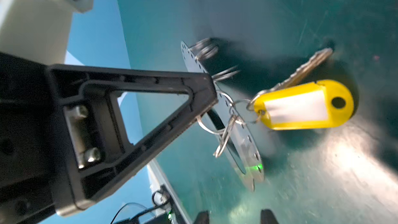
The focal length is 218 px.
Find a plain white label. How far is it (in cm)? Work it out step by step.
Location: (296, 107)
Edge pixels: (293, 95), (298, 121)
Size in the image = sqrt((298 - 293)^2 + (121 - 95)^2) = 26 px
Physical size ≈ 1.3 cm
Distance from the camera = focal length * physical size / size in the image = 218 * 1.3 / 26 = 10.9 cm
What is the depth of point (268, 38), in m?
0.132
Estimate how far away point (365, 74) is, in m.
0.090
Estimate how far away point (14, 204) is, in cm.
8.4
